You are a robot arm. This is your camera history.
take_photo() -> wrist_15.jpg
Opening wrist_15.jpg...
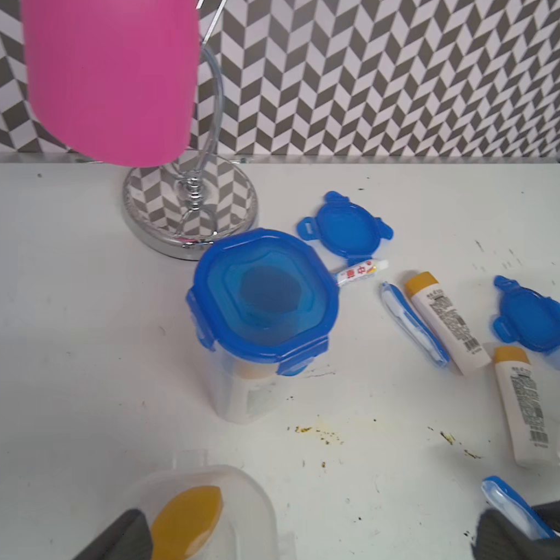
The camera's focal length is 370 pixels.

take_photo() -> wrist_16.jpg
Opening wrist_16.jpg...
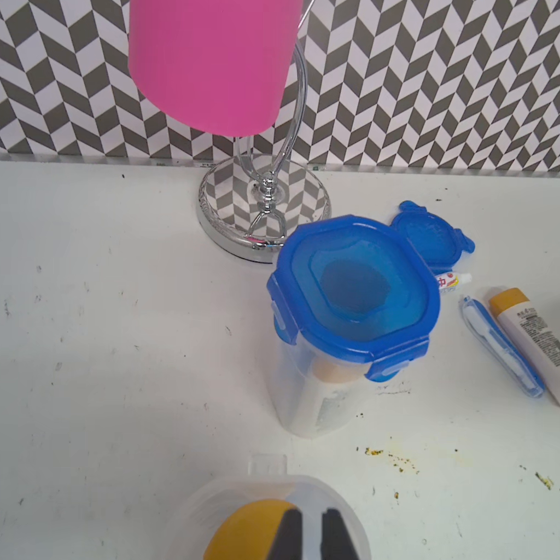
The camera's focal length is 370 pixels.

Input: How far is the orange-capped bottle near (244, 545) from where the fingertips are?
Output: 39mm
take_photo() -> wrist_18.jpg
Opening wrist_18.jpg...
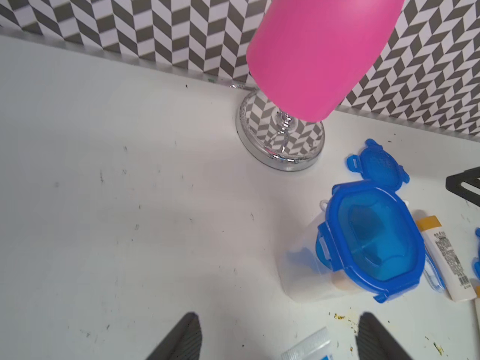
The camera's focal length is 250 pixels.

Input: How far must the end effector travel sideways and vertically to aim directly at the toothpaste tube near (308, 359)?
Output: right by 42mm, then down by 198mm
